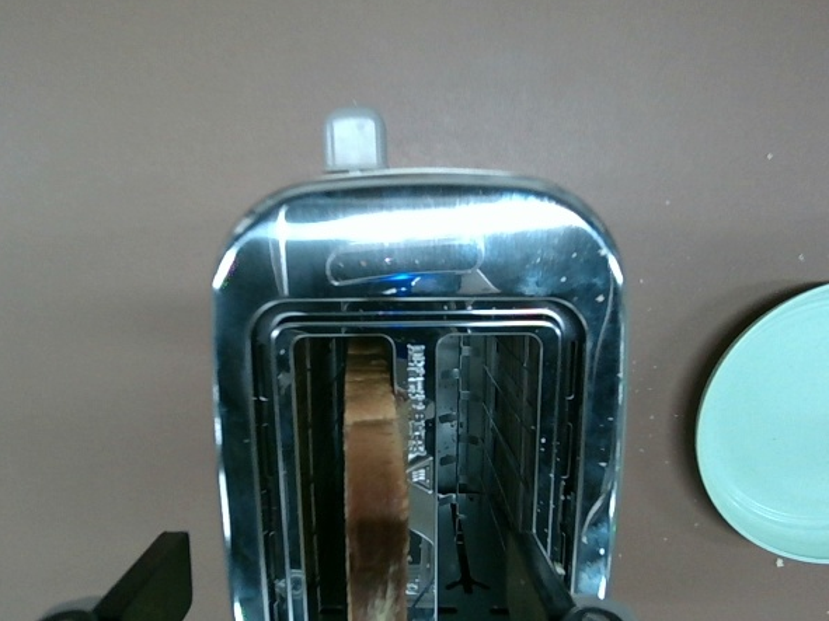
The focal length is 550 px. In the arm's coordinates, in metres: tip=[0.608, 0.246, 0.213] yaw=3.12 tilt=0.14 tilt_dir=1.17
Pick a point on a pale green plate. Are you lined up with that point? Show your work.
Pale green plate: at (762, 445)
Going straight down, the gripper lands at: (350, 543)
Error right in the picture: about 0.262 m
Error up in the picture: about -0.065 m, ignoring height (the point only appears above the landing spot because of the viewpoint)
Picture right, in the arm's axes = (cos(yaw), sin(yaw)) = (cos(3.12), sin(3.12)) = (-1.000, 0.022)
Picture up, in the arm's axes = (-sin(yaw), cos(yaw)) = (-0.022, -1.000)
Move = error right * picture right + error up * picture up = 0.262 * (-1.000, 0.022) + (-0.065) * (-0.022, -1.000) = (-0.261, 0.071) m
Goal = tip + move = (0.608, 0.246) + (-0.261, 0.071) = (0.347, 0.317) m
Distance to move = sqrt((-0.261)^2 + 0.071^2) = 0.270 m
Lined up (within 0.02 m)? 0.270 >= 0.02, so no
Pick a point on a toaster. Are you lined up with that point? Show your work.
Toaster: at (484, 275)
Going straight down, the gripper lands at: (350, 543)
Error right in the picture: about 0.044 m
Error up in the picture: about 0.076 m
Picture right, in the arm's axes = (cos(yaw), sin(yaw)) = (cos(3.12), sin(3.12)) = (-1.000, 0.022)
Picture up, in the arm's axes = (-sin(yaw), cos(yaw)) = (-0.022, -1.000)
Move = error right * picture right + error up * picture up = 0.044 * (-1.000, 0.022) + 0.076 * (-0.022, -1.000) = (-0.046, -0.075) m
Goal = tip + move = (0.608, 0.246) + (-0.046, -0.075) = (0.562, 0.171) m
Distance to move = sqrt((-0.046)^2 + (-0.075)^2) = 0.088 m
Lined up (within 0.02 m)? 0.088 >= 0.02, so no
